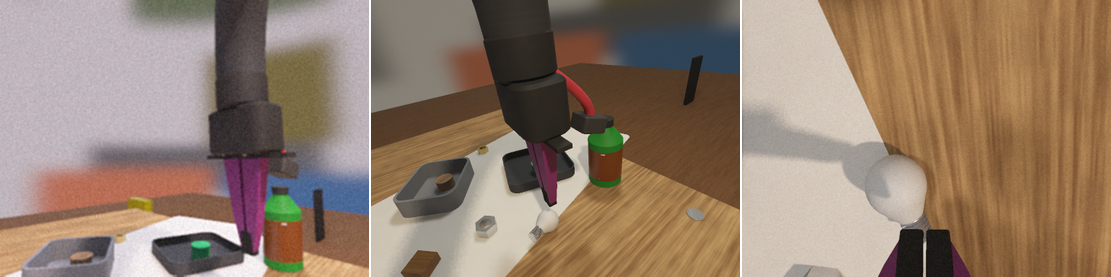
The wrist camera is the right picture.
nearer the camera, pixel [1001, 175] or the bulb at [899, 192] ... bulb at [899, 192]
pixel [954, 8] z distance from camera (inches) ... 5.9
pixel [823, 74] depth value (inches) ... 6.2
camera depth of pixel [781, 97] (inches) ... 6.4
pixel [823, 74] ↔ the bulb at [899, 192] distance (inches) ... 3.2
